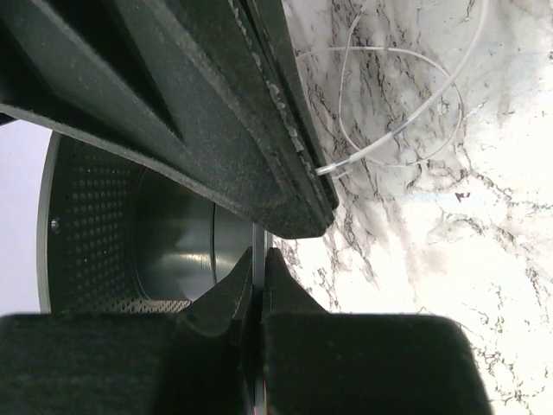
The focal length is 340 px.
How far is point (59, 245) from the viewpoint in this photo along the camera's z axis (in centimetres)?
10.3

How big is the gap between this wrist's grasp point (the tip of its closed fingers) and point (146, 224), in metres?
0.06

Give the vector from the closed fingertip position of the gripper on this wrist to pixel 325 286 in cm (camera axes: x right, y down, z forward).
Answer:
(5.7, 6.3, 22.2)

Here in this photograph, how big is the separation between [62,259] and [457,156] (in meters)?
0.22

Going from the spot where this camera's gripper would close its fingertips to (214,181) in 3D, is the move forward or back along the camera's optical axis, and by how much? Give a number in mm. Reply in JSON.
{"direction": "back", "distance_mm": 72}

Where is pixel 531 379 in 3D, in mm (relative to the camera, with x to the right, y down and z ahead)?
(203, 135, 270)

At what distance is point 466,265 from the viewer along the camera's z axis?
255 millimetres

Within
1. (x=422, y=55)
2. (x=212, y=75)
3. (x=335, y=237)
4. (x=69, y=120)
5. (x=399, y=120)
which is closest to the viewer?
(x=212, y=75)

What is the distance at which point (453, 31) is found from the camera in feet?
0.62

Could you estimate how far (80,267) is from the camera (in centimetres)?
11.3

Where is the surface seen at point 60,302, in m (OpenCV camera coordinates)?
(-0.067, 0.028, 0.103)

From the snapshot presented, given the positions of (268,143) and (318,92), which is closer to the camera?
(268,143)

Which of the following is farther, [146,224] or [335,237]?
[335,237]

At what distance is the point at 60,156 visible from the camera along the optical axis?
103 mm

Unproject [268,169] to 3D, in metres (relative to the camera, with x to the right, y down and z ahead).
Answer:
(-0.002, -0.009, 0.069)

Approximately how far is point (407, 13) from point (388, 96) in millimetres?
49

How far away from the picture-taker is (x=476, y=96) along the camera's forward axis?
7.74 inches

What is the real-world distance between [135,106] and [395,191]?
0.732 ft

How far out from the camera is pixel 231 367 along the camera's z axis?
5.3 centimetres

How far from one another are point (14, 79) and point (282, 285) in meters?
0.08

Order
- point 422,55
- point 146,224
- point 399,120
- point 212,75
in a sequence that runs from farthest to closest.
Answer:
1. point 399,120
2. point 422,55
3. point 146,224
4. point 212,75

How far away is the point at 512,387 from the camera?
0.935ft

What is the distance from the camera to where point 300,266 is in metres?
0.38

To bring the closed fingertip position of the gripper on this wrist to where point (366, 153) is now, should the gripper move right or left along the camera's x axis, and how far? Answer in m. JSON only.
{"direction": "right", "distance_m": 0.073}

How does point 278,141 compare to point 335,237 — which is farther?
point 335,237

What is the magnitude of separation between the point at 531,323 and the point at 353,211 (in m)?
0.15

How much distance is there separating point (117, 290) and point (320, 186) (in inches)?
4.09
